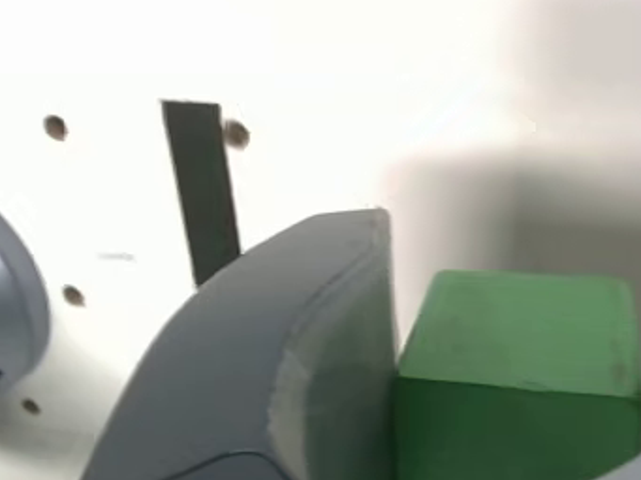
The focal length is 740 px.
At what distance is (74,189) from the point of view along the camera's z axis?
0.262 meters

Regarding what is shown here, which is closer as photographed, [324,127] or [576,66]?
[576,66]

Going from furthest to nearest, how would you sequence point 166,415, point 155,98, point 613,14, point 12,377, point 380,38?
point 12,377, point 155,98, point 380,38, point 613,14, point 166,415

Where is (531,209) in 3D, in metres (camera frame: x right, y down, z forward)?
(0.062, -0.009, 0.214)

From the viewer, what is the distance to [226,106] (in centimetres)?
23.0

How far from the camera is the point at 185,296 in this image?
0.885 feet

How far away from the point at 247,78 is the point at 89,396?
0.159 metres

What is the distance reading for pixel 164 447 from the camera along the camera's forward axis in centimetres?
7.7

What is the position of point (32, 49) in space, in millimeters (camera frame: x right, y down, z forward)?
(-89, -59, 242)

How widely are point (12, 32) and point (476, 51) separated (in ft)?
0.476

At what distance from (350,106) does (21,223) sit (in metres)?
0.135

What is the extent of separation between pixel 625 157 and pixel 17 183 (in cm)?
20.3

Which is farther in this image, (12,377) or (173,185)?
(12,377)

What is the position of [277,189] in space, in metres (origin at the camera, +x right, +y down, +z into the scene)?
(-0.013, -0.016, 0.237)

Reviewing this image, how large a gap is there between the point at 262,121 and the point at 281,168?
0.016 metres

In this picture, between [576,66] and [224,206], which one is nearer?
[576,66]

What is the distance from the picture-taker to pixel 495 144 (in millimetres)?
209

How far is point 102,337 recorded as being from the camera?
0.292 meters

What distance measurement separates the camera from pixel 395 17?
0.202m

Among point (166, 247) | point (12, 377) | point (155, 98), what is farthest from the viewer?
point (12, 377)

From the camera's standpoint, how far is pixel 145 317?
28.0 cm

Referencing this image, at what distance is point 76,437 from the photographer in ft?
1.065

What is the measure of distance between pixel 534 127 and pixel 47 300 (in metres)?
0.194
